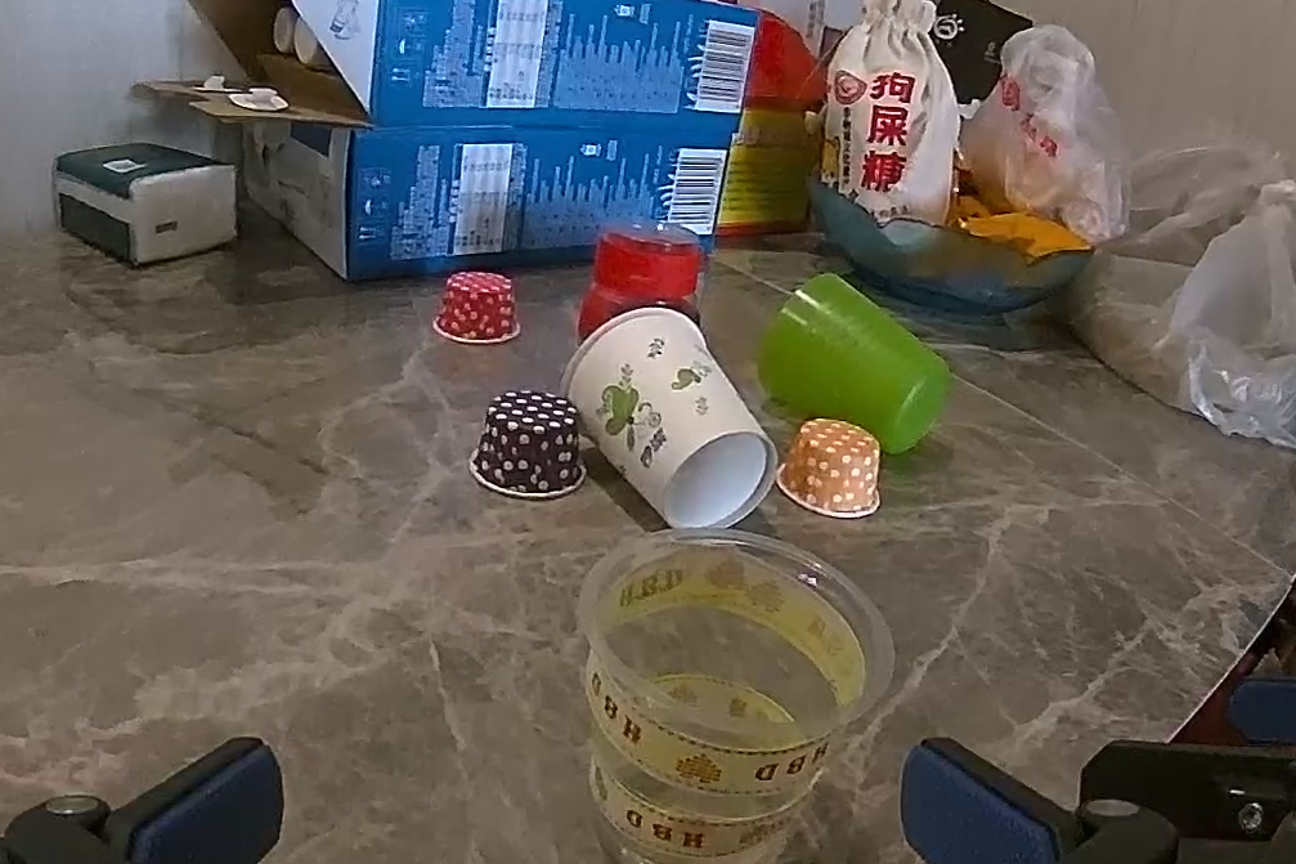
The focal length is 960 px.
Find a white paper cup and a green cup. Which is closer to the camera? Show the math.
White paper cup: pixel (650, 389), depth ≈ 38.1 cm
Green cup: pixel (835, 354), depth ≈ 46.4 cm
Compare the depths: 38.1 < 46.4
Answer: white paper cup
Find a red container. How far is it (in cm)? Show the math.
Position in the image: (642, 262)
Edge pixels: (592, 283), (701, 265)
Span in the image = √((701 − 592)² + (283 − 265)²) = 110 px
Real span ≈ 6.1 cm
Depth = focal length × real span / span in the image = 960 × 6.1 / 110 = 53.2 cm
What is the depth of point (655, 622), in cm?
25.5
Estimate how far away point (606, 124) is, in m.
0.635
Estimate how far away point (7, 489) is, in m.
0.359
